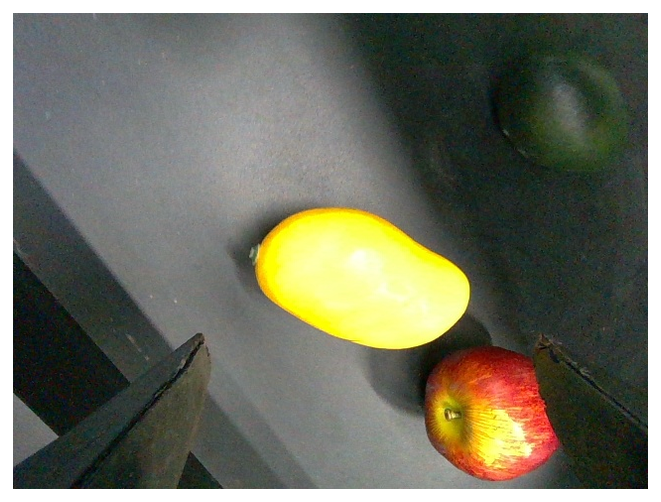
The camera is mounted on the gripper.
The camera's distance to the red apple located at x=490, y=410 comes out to 20 centimeters.
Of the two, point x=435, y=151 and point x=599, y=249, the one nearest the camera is point x=435, y=151.
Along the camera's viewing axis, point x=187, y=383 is 8 centimeters out.
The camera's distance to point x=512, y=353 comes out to 22 centimeters.
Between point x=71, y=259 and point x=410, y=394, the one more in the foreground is point x=71, y=259.
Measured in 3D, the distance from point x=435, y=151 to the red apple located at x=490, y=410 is 15 centimeters.
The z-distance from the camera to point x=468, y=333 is 26 centimeters.
